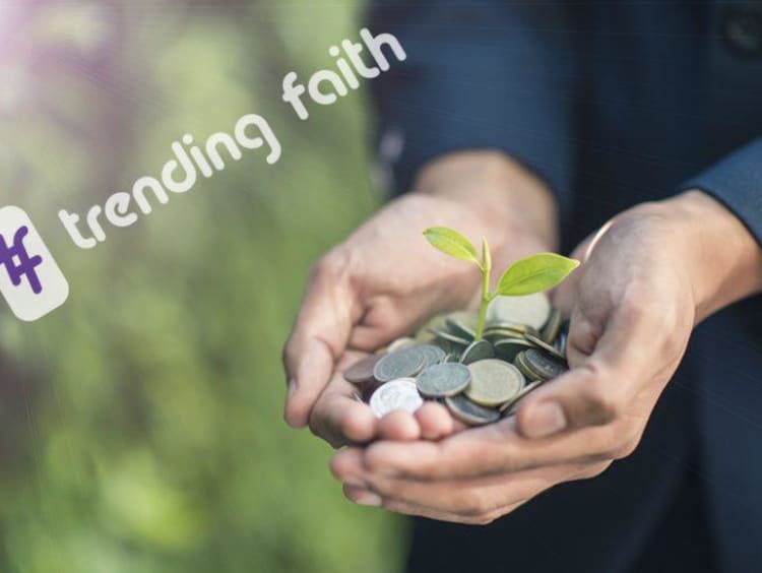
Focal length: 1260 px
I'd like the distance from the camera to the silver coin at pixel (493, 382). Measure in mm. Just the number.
480
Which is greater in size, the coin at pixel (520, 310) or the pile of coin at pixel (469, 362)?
pile of coin
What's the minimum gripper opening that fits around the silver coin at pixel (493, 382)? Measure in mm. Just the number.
23
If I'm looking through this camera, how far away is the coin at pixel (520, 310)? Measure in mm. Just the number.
545
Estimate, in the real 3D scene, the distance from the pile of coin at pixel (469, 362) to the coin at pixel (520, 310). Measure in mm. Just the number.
52
